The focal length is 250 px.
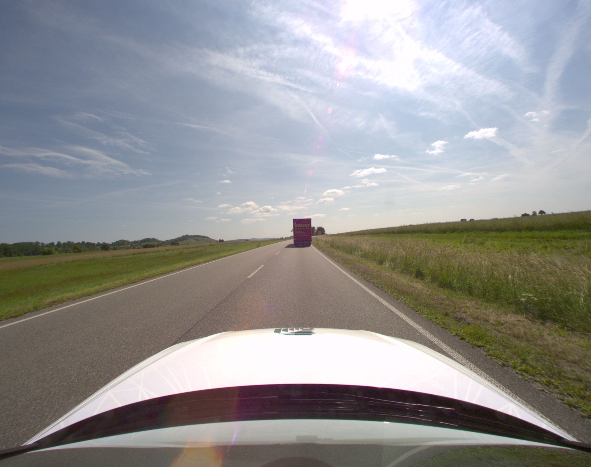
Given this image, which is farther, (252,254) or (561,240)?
(252,254)

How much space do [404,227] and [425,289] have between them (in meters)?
28.5

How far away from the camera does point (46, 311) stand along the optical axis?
5637 millimetres

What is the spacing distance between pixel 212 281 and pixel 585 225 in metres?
17.5

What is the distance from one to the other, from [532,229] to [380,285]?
1384 centimetres

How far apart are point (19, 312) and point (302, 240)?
29231 millimetres

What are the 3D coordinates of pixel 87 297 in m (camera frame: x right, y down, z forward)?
(-6.15, 1.86, 7.16)

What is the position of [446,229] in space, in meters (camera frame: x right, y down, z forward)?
(14.43, -0.34, 23.91)

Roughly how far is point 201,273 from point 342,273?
242 inches

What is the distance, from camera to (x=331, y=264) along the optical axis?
13176mm

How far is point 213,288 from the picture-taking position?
7355 millimetres

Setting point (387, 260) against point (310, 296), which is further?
point (387, 260)

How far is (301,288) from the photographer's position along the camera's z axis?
7169 millimetres

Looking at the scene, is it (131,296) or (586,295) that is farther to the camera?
(131,296)

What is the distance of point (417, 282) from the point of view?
7.94 meters

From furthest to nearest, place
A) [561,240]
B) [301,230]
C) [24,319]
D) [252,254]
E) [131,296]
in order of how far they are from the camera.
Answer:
1. [301,230]
2. [252,254]
3. [561,240]
4. [131,296]
5. [24,319]

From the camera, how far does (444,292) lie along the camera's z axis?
236 inches

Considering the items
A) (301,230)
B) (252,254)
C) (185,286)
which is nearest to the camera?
(185,286)

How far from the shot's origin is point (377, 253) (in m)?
14.5

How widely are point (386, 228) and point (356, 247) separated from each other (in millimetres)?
24587

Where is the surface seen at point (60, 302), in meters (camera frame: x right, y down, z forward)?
(-6.35, 1.85, 6.53)

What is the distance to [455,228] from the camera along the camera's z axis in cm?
2225

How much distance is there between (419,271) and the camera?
29.5ft
